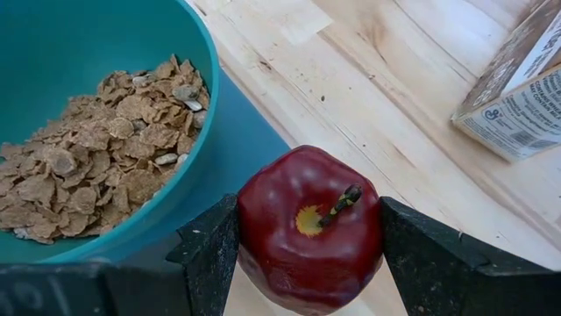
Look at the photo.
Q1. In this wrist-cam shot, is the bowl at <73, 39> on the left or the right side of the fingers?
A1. left

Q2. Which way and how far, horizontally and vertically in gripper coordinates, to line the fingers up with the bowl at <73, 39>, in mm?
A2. left: 141 and up: 65

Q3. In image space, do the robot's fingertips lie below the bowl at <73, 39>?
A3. yes

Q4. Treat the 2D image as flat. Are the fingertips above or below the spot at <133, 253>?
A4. above

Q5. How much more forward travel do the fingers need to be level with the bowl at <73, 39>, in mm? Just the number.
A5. 92

